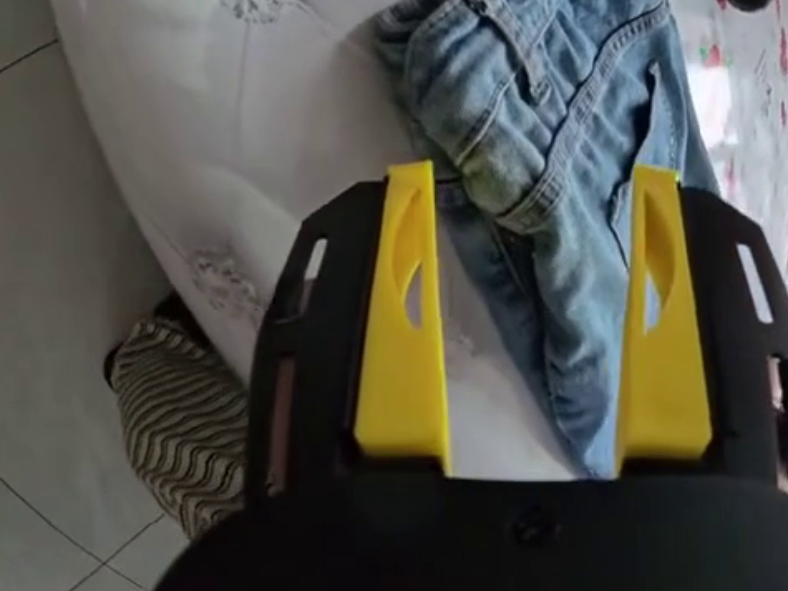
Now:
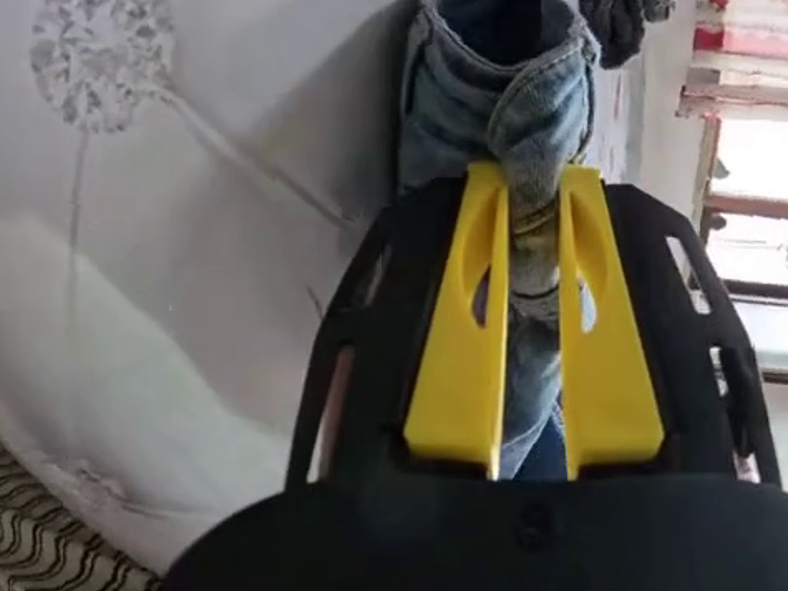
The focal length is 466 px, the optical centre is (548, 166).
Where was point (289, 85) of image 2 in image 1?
[391, 3]
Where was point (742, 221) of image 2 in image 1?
out of view
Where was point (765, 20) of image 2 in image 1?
out of view
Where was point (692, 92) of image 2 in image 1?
out of view
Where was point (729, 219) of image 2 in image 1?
out of view
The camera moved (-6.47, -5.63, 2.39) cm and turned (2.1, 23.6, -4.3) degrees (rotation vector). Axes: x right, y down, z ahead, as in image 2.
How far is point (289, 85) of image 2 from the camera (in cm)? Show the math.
Same point in image 1: (391, 3)
Lens distortion: too large to triangulate
Estimated depth ≈ 15.6 cm
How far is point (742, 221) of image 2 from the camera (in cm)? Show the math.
Same point in image 1: out of view, so can't triangulate
Estimated depth ≈ 289.2 cm
